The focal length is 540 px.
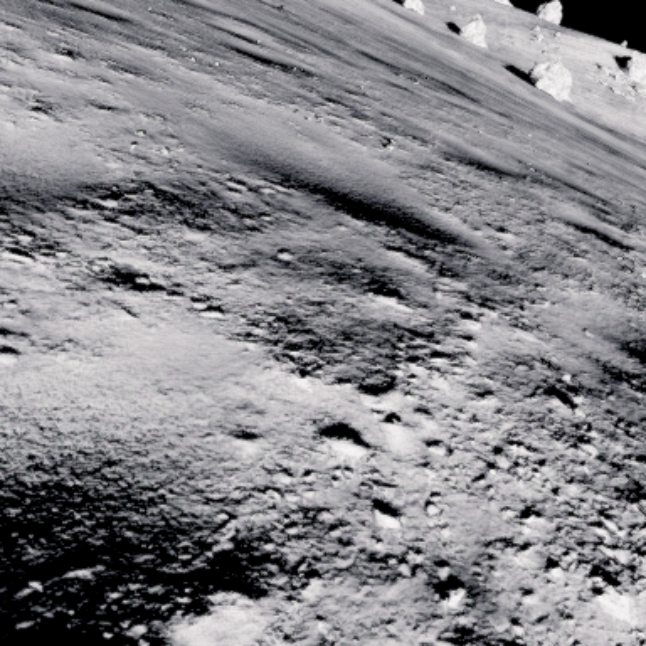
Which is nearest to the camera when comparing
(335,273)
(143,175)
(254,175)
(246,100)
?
(335,273)

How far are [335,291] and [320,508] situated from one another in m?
0.81

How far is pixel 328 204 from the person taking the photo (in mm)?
2329

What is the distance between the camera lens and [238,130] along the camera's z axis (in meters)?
2.74

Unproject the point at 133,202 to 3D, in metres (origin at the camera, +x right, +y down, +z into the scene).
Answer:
(-0.59, -0.38, 1.80)

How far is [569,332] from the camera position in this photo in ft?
6.88

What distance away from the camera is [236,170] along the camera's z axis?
2.27 m

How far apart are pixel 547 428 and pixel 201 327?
38.8 inches

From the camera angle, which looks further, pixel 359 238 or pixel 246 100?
pixel 246 100

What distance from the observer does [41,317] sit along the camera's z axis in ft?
4.20

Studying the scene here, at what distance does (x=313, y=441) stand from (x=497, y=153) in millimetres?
4995

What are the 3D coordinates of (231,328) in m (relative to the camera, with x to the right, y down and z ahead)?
(-0.23, 0.01, 1.43)

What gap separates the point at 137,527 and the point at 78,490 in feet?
0.40

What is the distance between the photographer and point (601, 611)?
104cm

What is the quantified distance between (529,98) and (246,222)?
22206mm

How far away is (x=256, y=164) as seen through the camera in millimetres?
2425

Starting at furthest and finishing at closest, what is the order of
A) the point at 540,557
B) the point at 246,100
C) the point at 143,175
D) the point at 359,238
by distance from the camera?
the point at 246,100 > the point at 359,238 > the point at 143,175 > the point at 540,557

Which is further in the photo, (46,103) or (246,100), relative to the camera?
(246,100)

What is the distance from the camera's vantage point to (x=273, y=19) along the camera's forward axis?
8167mm

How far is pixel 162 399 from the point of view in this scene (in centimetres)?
118

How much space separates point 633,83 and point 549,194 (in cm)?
6305

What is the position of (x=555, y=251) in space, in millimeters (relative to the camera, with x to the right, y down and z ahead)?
(1396, -429, 3067)

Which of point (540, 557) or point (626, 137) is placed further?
point (626, 137)
